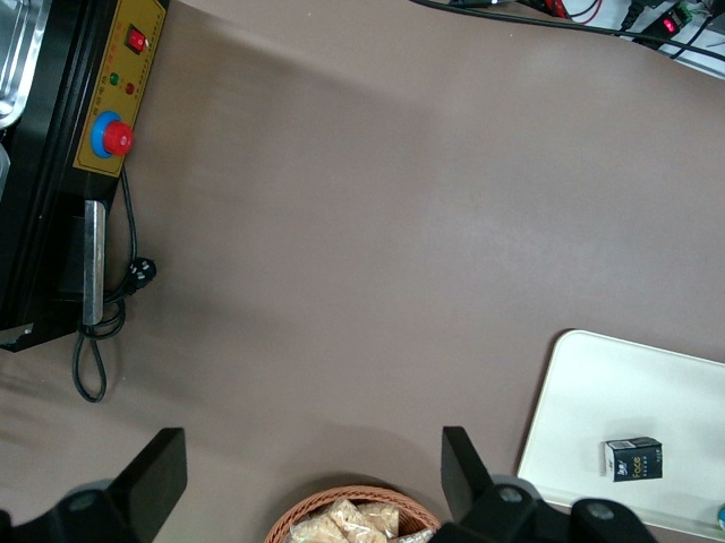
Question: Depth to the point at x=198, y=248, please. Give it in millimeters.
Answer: 573 mm

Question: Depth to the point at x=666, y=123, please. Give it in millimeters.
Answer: 581 mm

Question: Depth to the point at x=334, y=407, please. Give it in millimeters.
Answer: 603 mm

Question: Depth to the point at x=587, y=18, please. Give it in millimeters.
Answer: 562 mm

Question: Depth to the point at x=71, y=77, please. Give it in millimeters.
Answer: 412 mm

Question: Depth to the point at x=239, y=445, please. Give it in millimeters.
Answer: 604 mm

